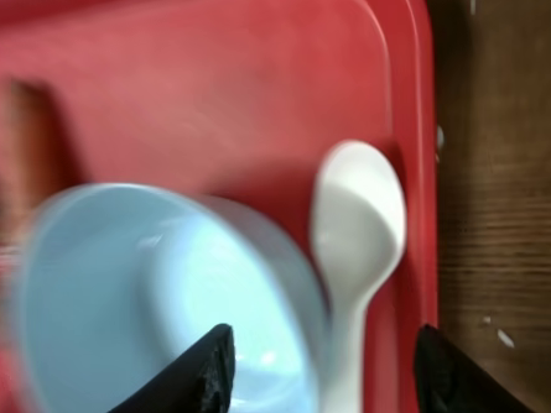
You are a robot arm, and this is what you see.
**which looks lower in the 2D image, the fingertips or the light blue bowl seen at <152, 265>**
the fingertips

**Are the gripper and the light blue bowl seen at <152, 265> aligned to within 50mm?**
no

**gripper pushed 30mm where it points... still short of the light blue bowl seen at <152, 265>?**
yes

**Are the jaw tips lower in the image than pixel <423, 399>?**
no

